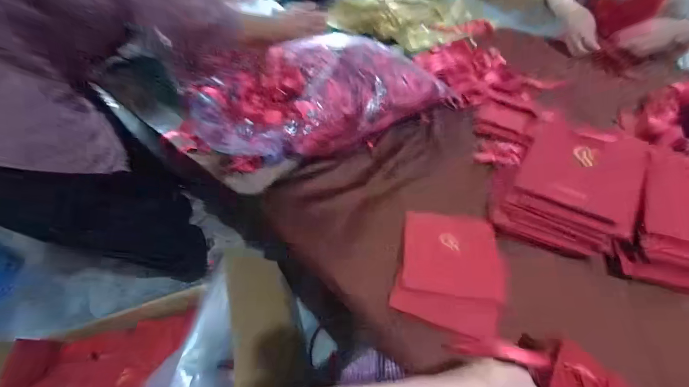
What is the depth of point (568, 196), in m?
0.429
